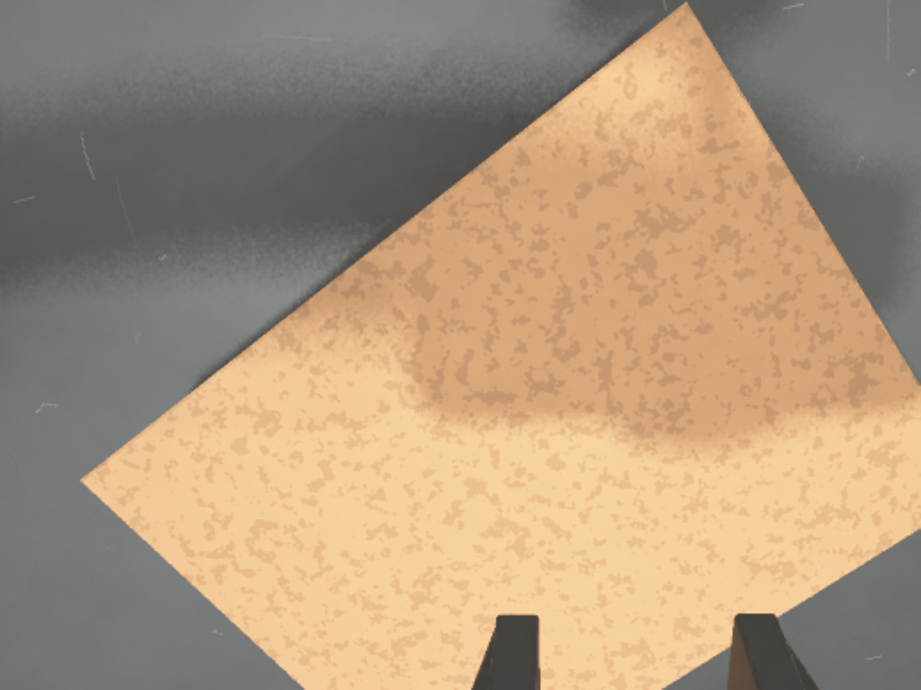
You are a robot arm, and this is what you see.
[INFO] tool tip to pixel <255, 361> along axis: 10.9 centimetres
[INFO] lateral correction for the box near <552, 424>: 1.3 centimetres to the left
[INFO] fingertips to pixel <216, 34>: 11.9 centimetres to the left, 8.8 centimetres up, 18.3 centimetres forward
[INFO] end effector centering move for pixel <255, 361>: 9.2 centimetres to the left, 0.5 centimetres up
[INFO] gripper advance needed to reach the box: 11.1 centimetres
